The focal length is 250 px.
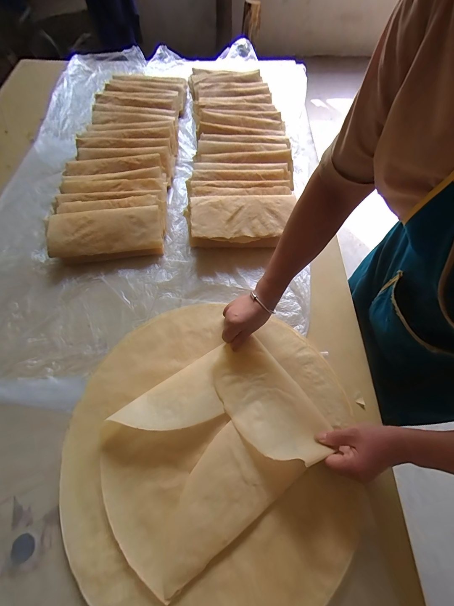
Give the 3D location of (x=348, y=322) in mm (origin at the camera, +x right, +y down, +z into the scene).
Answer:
(269, 43, 547)

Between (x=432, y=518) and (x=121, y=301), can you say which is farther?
(x=432, y=518)

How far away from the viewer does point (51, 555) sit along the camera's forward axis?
392 millimetres

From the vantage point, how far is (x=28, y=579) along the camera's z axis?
381mm

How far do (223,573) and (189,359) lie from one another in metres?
0.336

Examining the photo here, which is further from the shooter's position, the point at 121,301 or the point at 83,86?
the point at 83,86

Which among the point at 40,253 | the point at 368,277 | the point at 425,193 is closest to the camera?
the point at 425,193

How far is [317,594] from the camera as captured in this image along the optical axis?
0.358m

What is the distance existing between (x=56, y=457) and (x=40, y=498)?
0.060m

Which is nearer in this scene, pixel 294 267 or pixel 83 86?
pixel 294 267

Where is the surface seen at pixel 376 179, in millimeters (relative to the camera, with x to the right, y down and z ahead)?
(169, -138, 278)

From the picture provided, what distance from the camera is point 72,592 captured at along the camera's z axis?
1.244ft

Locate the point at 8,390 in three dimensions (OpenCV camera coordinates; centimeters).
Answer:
(-43.0, 17.3, 48.5)

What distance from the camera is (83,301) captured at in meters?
0.579

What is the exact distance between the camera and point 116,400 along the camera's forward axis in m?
0.486

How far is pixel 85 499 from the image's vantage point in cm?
41.6

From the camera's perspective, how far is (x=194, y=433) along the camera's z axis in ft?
1.503

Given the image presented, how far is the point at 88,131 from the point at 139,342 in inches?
27.84

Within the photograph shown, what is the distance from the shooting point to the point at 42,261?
2.039ft

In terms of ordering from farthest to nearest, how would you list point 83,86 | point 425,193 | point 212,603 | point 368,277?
point 83,86
point 368,277
point 212,603
point 425,193

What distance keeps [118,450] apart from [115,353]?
184 millimetres

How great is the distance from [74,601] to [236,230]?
71.5cm

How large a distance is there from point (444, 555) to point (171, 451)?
1395 mm
